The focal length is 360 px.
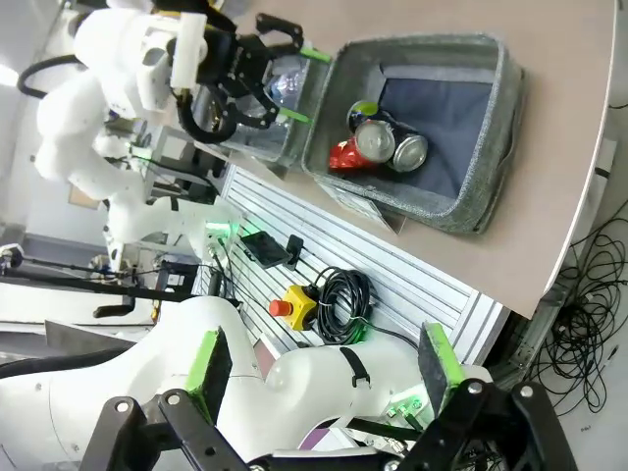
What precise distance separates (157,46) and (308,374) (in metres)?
0.42

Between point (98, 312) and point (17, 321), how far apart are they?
1085mm

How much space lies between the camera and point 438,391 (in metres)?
0.11

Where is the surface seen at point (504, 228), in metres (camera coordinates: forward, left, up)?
(0.368, -0.218, 0.017)

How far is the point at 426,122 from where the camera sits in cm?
46.3

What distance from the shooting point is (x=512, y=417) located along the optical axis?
0.273ft

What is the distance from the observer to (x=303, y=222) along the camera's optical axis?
0.89m

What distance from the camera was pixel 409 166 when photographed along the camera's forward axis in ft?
1.52

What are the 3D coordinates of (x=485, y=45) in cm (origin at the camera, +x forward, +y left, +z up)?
(32.7, -19.3, 22.3)

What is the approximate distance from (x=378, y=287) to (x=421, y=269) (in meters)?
0.10

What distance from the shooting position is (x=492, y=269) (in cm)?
37.4

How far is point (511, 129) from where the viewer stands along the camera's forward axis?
0.35 meters

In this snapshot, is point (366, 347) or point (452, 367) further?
point (366, 347)

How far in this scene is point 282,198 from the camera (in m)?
0.97

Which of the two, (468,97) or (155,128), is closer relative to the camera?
(468,97)

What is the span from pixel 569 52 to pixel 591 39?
0.04m

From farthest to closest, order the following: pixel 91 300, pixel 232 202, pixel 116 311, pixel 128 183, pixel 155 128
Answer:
1. pixel 91 300
2. pixel 116 311
3. pixel 155 128
4. pixel 232 202
5. pixel 128 183

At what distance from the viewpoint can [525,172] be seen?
35.4cm

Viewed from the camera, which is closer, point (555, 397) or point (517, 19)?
point (517, 19)

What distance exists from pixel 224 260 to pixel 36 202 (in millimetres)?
5233

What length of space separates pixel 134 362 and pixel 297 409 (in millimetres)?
189

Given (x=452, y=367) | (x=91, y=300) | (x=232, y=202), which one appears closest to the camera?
(x=452, y=367)

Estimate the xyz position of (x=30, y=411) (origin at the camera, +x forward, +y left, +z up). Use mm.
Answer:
(248, 289, -172)
